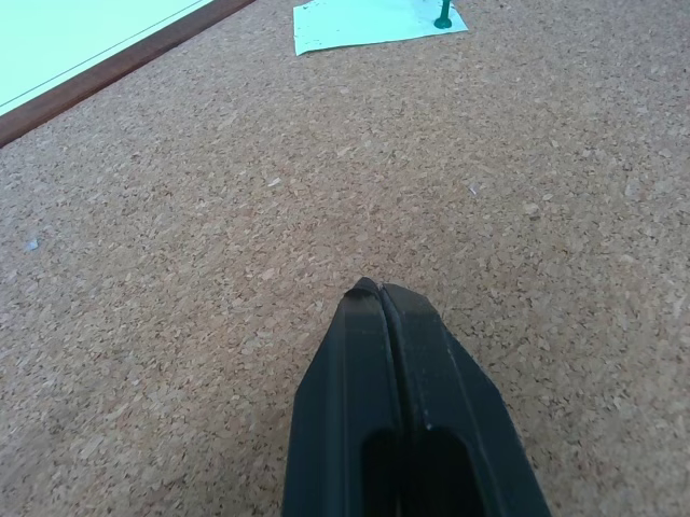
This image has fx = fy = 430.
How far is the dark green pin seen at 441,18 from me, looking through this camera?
The camera is 190 mm from the dark green pin seen at 441,18.
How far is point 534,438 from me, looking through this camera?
The camera is 87 mm from point 534,438.
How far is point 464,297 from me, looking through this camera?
The camera is 108 mm from point 464,297.
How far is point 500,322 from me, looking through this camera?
The camera is 103 mm from point 500,322.
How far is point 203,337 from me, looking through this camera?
The camera is 108 mm from point 203,337.
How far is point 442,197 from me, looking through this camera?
The camera is 128 mm from point 442,197.
